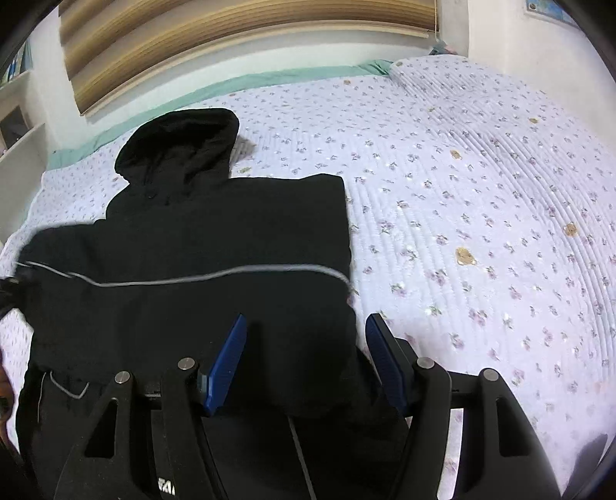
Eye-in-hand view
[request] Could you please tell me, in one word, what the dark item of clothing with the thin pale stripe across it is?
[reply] Jacket
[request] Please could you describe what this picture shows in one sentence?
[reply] A black garment with pale piping is laid out on a white bedspread with a small floral pattern, with the dark, blue-tipped fingers of grippers in the foreground.
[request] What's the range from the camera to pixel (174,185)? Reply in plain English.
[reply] About 28.2 centimetres from the camera.
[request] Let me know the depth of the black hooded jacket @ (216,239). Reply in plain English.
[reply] 20.8 centimetres.
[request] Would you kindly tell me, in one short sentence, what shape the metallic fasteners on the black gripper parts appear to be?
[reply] They appear to be round.
